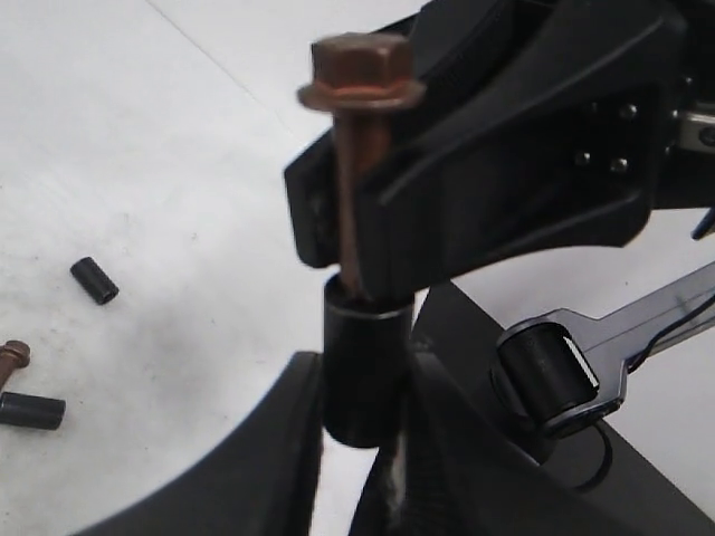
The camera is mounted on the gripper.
[INFO] distance camera to the black sleeve seen at 363,374: 10.5 centimeters
[INFO] point 239,471 distance from viewpoint: 7.1 centimeters
[INFO] the bolt seen at 355,180 vs point 94,434 nearer: The bolt seen at 355,180
[INFO] point 639,180 depth from viewpoint: 11.4 centimeters
[INFO] nearer of point 602,411 and point 574,280: Point 602,411
[INFO] the black sleeve seen at 363,374 / the bolt seen at 355,180 distance: 3.9 centimeters
[INFO] depth reading for point 601,221: 11.4 centimeters
[INFO] point 522,491 depth: 6.9 centimeters
